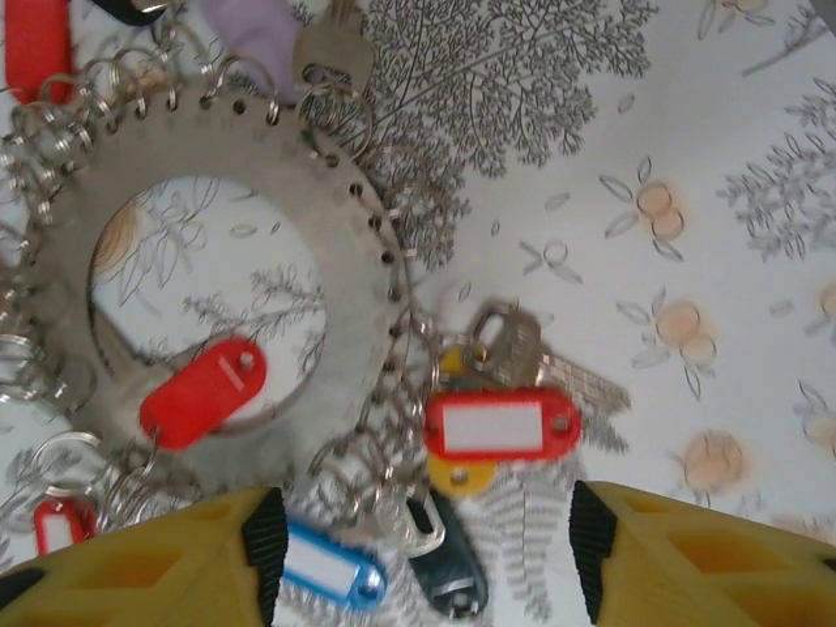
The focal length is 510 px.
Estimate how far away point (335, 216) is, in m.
0.16
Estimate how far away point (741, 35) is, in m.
0.14
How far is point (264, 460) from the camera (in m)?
0.18
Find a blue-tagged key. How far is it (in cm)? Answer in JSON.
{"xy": [332, 571], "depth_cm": 17.5}
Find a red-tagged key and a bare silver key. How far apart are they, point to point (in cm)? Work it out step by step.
Red-tagged key: at (190, 405), depth ≈ 17.0 cm
Bare silver key: at (332, 45), depth ≈ 15.4 cm
Difference across the image ≈ 12.3 cm
Depth difference = 17.0 - 15.4 = 1.6 cm
Total distance = sqrt(difference across the image^2 + depth difference^2) = sqrt(12.3^2 + 1.6^2) = 12.4 cm
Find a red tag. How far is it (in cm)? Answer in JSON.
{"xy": [65, 521], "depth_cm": 18.8}
